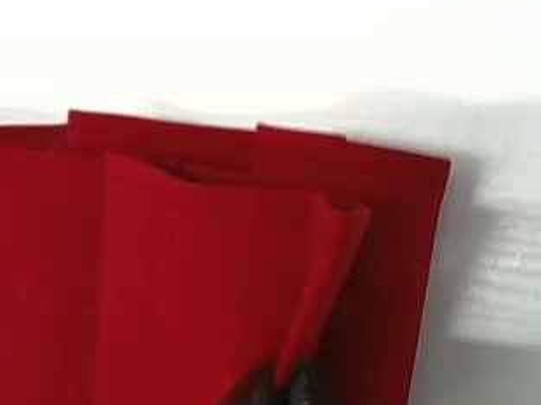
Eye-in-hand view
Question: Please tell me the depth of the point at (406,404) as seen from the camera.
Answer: 6 in

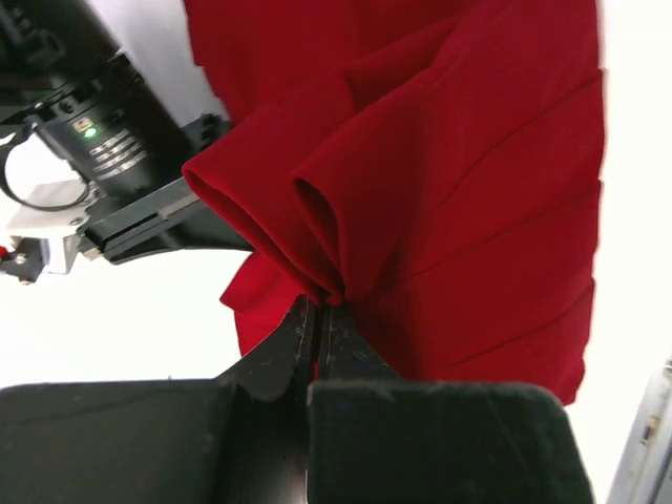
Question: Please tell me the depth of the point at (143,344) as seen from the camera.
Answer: 16 in

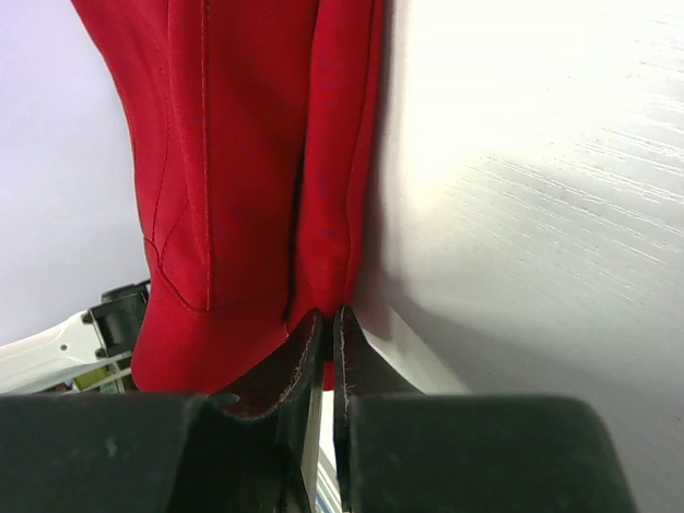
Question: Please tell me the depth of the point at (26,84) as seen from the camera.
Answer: 25 in

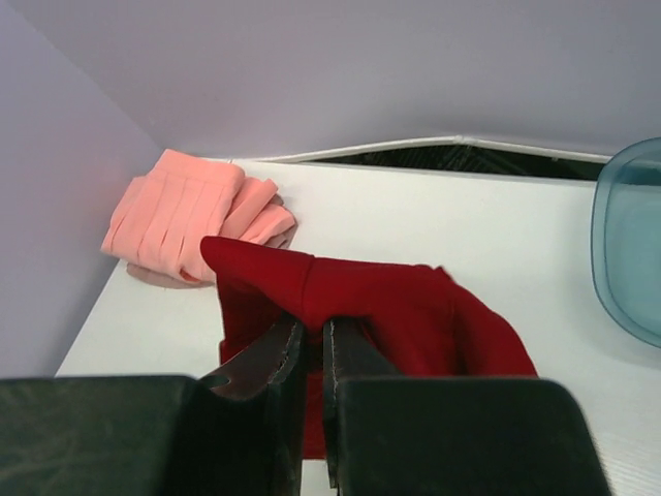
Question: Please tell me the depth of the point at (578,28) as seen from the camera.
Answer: 17 in

